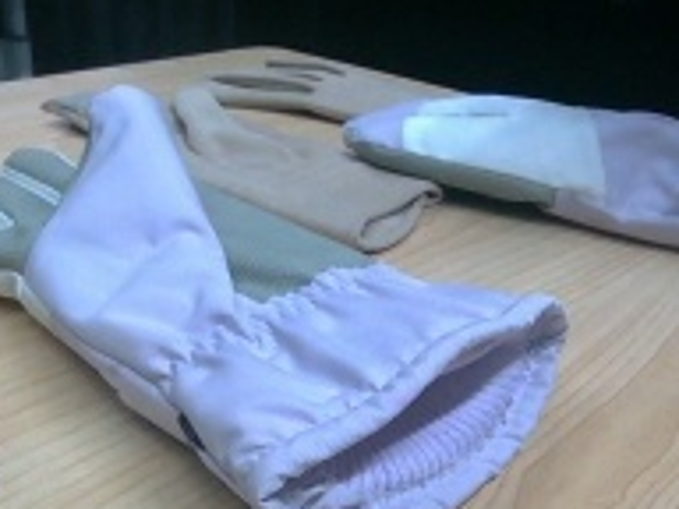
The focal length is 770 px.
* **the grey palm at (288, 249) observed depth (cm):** 26.3
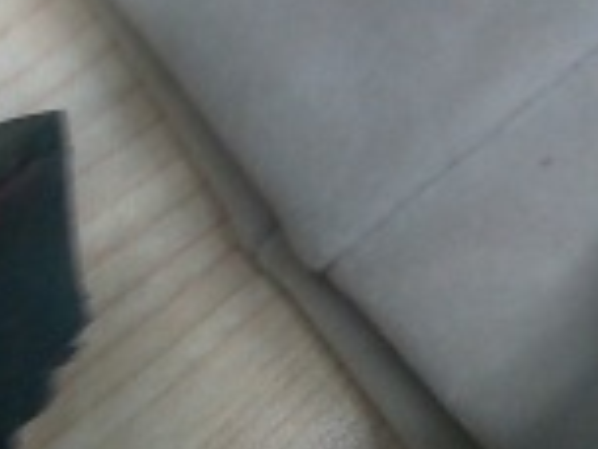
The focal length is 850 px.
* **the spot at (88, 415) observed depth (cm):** 10.3
